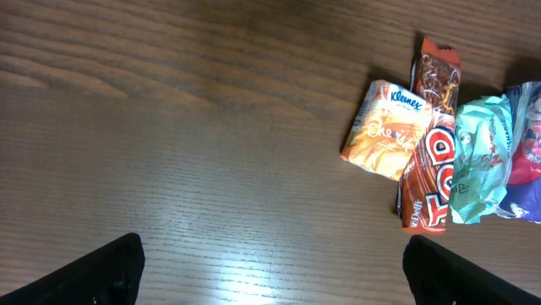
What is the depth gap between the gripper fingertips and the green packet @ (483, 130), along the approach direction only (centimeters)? 15.2 cm
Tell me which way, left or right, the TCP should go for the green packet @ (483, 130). Right
